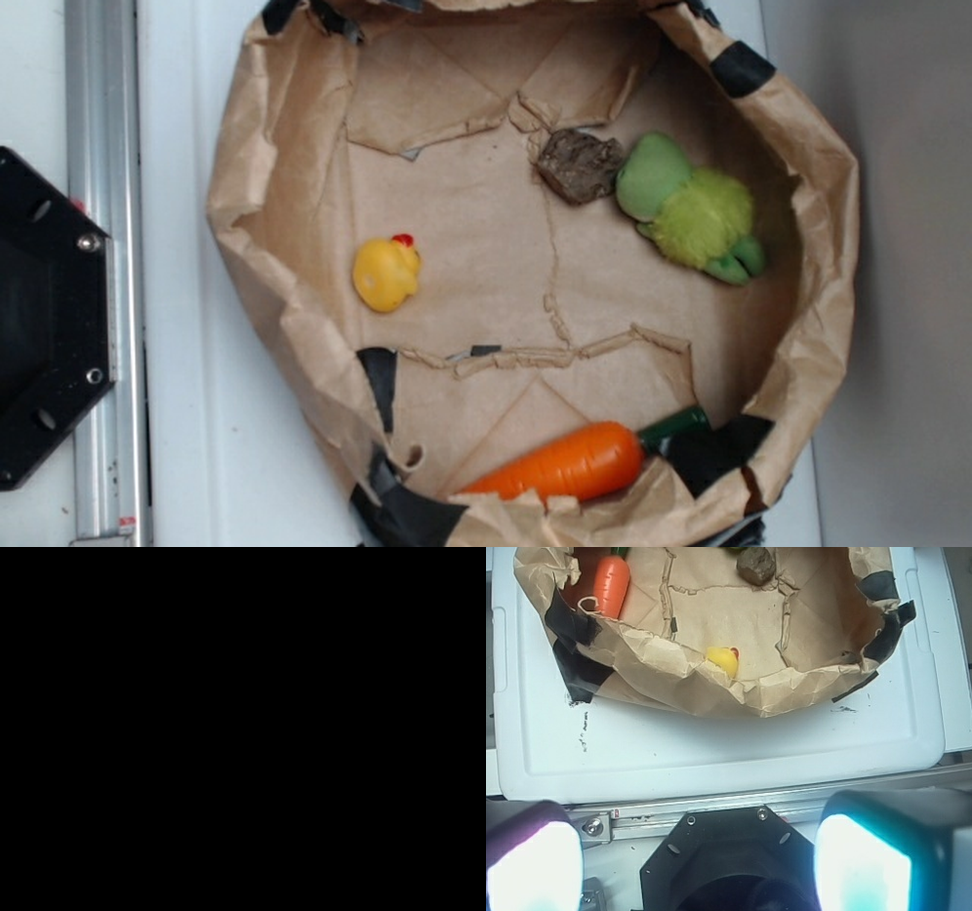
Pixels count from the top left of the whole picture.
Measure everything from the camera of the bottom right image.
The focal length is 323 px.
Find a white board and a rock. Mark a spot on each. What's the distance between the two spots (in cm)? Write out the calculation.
White board: at (716, 745), depth ≈ 29.4 cm
Rock: at (756, 564), depth ≈ 28.4 cm
Offset in the image plane ≈ 16.7 cm
Depth offset = 29.4 - 28.4 = 1.0 cm
Total distance = √(offset in the image plane² + depth offset²) = √(16.7² + 1.0²) = 16.7 cm
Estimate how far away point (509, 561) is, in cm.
31.7
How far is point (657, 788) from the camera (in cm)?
29.2
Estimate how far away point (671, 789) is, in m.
0.292
